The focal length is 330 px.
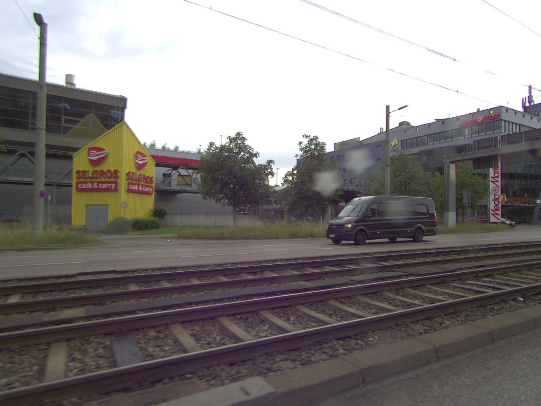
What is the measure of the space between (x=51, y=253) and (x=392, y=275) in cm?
1203

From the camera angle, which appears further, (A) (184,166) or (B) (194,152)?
(B) (194,152)

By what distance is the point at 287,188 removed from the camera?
28.4 meters

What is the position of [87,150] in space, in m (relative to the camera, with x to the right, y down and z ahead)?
(-15.88, -4.39, 28.60)

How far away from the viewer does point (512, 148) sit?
2867cm

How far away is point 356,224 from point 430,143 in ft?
214

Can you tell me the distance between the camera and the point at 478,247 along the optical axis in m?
13.8

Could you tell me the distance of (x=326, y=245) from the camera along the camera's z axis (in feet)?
50.2

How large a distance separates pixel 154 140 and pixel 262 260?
4428 centimetres

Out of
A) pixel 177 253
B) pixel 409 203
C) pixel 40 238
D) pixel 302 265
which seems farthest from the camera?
pixel 409 203

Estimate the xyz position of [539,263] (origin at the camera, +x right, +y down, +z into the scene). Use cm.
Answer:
(764, 164, 961)

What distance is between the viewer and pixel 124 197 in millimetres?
28312

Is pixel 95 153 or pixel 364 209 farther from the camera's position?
pixel 95 153

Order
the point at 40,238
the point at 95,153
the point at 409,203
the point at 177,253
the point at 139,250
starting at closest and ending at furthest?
the point at 177,253 < the point at 139,250 < the point at 40,238 < the point at 409,203 < the point at 95,153

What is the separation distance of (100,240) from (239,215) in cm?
1955

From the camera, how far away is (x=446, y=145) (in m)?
69.2

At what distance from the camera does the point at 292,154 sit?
100ft

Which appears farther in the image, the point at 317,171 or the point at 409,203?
the point at 317,171

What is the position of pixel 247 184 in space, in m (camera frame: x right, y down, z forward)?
(-1.75, -1.37, 25.33)

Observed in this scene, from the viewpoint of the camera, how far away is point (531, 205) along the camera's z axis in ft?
230

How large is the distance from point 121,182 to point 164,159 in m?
14.3

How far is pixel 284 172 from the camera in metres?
30.3

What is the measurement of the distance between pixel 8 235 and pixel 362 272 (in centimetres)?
1726
